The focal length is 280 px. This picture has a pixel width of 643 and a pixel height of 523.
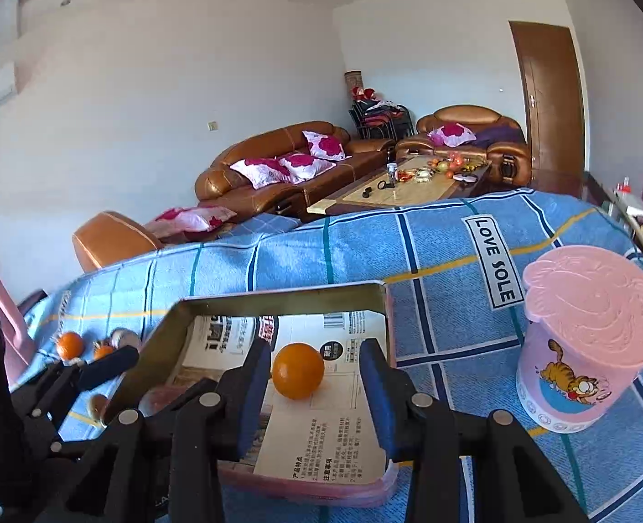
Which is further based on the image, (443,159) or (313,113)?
(313,113)

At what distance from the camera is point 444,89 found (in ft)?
10.09

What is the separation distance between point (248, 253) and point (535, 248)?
0.30 meters

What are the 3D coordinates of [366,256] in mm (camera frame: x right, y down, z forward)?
(42, -5, 259)

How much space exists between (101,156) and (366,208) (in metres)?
2.11

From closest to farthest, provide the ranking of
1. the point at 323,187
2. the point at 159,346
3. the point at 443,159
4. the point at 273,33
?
the point at 159,346, the point at 443,159, the point at 323,187, the point at 273,33

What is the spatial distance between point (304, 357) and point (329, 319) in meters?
0.07

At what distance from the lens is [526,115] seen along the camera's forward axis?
2.59 m

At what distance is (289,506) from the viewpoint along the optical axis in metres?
0.12

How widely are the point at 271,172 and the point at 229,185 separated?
0.40m

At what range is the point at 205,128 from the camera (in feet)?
7.67

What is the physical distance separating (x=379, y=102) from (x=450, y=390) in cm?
395.8

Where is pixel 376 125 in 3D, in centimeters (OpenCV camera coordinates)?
(75.0, -182.3, 340.5)

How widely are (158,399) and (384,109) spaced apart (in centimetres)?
392.1

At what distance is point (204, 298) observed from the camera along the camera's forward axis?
0.25m

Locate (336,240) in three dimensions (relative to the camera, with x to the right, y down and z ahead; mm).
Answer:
(15, -21, 274)

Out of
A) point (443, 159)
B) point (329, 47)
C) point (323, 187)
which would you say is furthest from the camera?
point (329, 47)

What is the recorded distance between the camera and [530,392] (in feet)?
0.40

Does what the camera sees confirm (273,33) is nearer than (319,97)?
Yes

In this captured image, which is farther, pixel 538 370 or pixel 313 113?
pixel 313 113

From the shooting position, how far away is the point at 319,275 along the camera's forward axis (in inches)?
10.42

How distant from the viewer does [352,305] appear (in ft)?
0.76

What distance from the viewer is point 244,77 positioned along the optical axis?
98.50 inches
